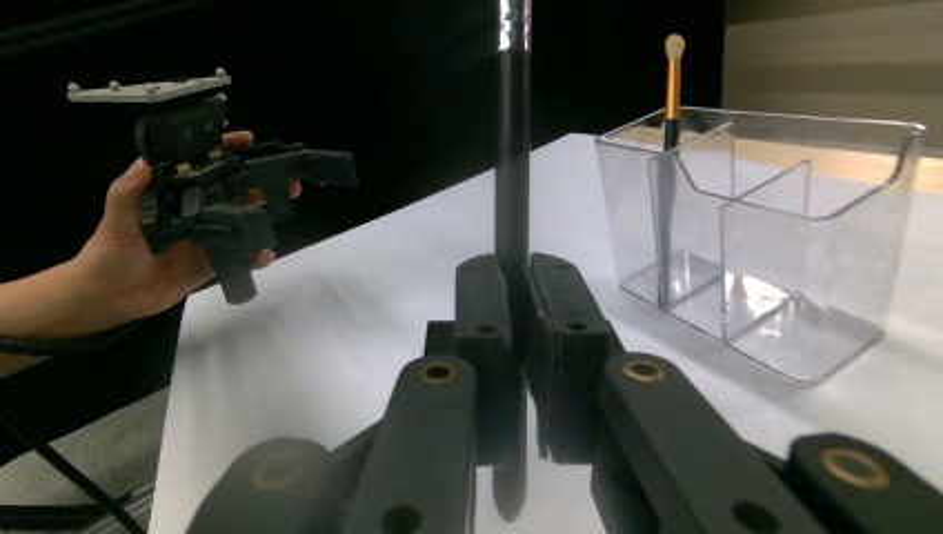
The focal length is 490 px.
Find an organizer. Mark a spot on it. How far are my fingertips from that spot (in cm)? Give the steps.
Where the fingertips would meet: pixel (509, 294), depth ≈ 11.2 cm
Organizer: pixel (757, 214), depth ≈ 19.6 cm
Ahead = object depth − fingertip depth = 19.6 − 11.2 = 8.4 cm
Right of the fingertips ≈ 10.8 cm
Down from the fingertips ≈ -2.8 cm
Straight-line distance = √(ahead² + right² + down²) = √(8.4² + 10.8² + (-2.8)²) = 14.0 cm
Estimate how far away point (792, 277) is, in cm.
19.5
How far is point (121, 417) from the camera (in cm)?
172.0
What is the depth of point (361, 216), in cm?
99.7
